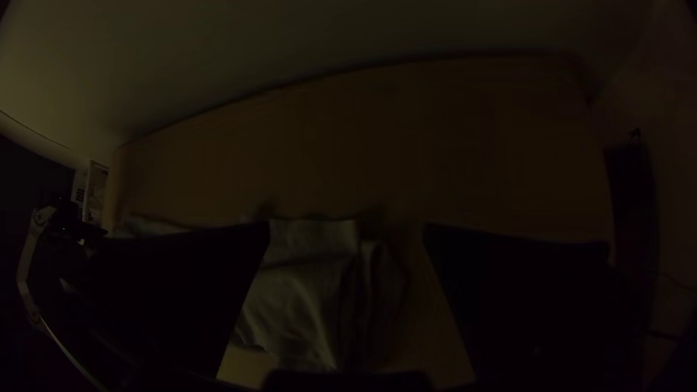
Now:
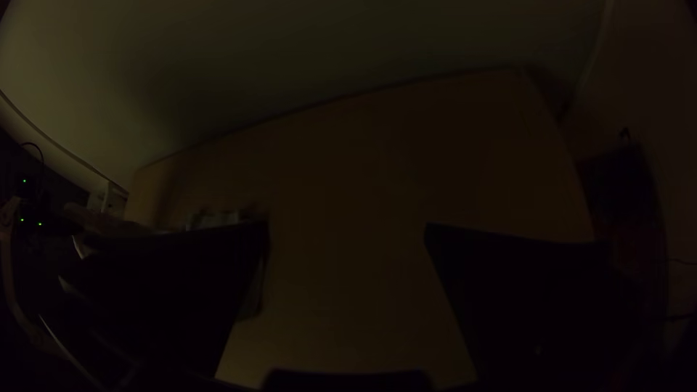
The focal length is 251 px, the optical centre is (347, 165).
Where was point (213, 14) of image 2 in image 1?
out of view
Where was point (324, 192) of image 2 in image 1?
[315, 200]
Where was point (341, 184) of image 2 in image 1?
[337, 191]
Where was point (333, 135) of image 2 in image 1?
[328, 121]
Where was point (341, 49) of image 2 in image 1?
[342, 9]
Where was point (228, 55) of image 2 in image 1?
[192, 20]
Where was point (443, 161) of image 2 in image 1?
[469, 172]
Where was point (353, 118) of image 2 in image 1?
[355, 100]
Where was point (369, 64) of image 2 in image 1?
[379, 31]
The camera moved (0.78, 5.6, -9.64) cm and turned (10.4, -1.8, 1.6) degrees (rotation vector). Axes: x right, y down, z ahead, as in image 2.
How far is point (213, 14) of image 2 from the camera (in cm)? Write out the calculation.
Match in image 1: out of view, so can't triangulate
Depth ≈ 30.4 cm
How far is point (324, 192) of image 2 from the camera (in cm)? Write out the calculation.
Match in image 1: (315, 200)
Lens distortion: small
With the camera's turn undone = (315, 200) rotated by (-10.4, 1.8, -1.6) degrees = (323, 249)
Disparity in y = 249 - 192 = 57 px
Pixels from centre = 249 - 165 = 84 px
Depth = (focal length × move down - pixels from centre × move ahead) / disparity = (251 × 5.6 - 84 × (-9.64)) / 57 = (1405.6 - (-809.76)) / 57 = 2215.36 / 57 = 38.9 cm
